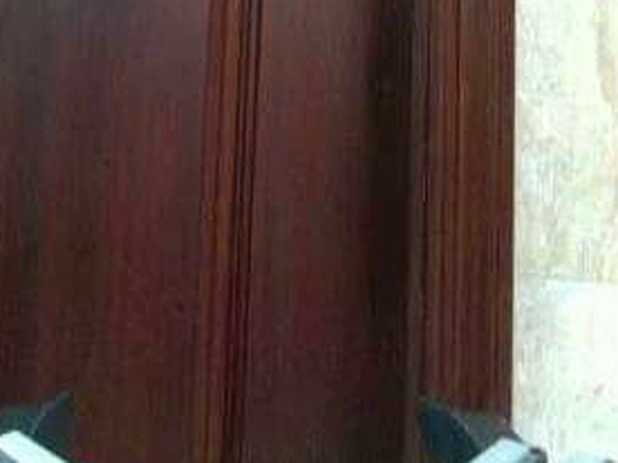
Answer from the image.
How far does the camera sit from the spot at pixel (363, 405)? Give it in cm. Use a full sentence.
The distance between the lens and the spot at pixel (363, 405) is 67.0 cm.
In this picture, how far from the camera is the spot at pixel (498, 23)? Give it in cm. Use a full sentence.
Along the camera's viewing axis, the spot at pixel (498, 23) is 59.4 cm out.
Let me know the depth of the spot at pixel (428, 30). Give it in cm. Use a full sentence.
Relative to the camera, the spot at pixel (428, 30) sits at a depth of 60.0 cm.
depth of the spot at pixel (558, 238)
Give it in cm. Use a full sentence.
Relative to the camera, the spot at pixel (558, 238) sits at a depth of 61.4 cm.
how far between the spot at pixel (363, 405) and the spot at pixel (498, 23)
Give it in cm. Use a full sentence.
The Euclidean distance from the spot at pixel (363, 405) to the spot at pixel (498, 23) measures 27.1 cm.
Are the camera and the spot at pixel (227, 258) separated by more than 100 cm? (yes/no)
No.
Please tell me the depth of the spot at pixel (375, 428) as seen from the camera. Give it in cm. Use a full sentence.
The spot at pixel (375, 428) lies at roughly 64.8 cm from the camera.
